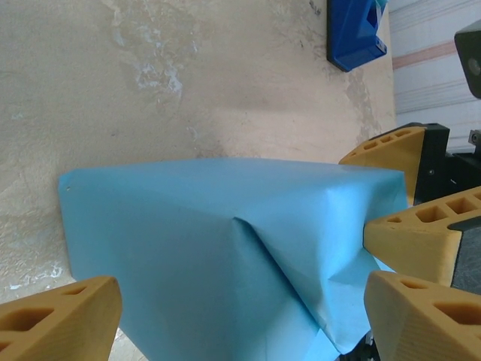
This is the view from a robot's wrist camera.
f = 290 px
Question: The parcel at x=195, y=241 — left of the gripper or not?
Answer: Yes.

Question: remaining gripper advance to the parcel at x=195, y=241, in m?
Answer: Estimated 0.008 m.

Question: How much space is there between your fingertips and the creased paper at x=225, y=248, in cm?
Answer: Around 1.6 cm, I'd say.

